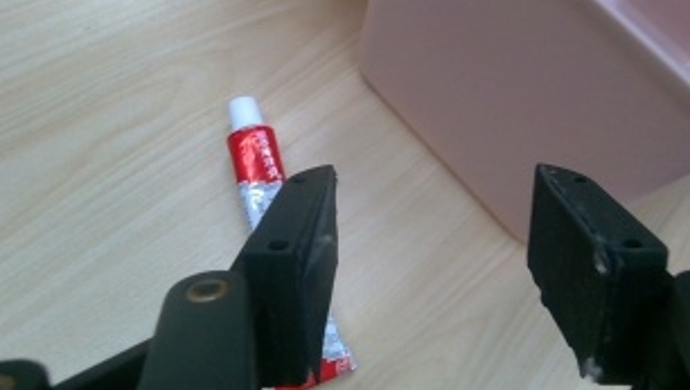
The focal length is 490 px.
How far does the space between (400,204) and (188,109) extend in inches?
4.36

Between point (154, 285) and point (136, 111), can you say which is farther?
point (136, 111)

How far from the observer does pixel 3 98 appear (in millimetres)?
226

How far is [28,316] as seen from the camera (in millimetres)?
195

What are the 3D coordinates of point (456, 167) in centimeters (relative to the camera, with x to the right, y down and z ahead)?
(5.6, -1.4, 23.9)

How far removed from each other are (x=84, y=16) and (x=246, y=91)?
0.286 ft

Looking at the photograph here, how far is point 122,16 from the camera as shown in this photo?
0.252 m

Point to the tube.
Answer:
(269, 199)

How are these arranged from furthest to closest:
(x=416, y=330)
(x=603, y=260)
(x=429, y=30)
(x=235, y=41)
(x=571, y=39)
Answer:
(x=235, y=41) → (x=416, y=330) → (x=429, y=30) → (x=571, y=39) → (x=603, y=260)

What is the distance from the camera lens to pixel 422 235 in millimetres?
233

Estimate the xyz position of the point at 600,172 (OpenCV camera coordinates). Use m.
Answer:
(0.092, -0.008, 0.168)

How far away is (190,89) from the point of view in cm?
24.3

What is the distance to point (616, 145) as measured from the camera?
0.154m

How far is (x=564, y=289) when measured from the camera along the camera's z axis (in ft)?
0.273

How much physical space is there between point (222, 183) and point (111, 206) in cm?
4.5

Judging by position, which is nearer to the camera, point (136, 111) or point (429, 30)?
point (429, 30)

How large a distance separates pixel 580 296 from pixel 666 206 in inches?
9.41

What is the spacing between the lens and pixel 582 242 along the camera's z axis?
0.076m
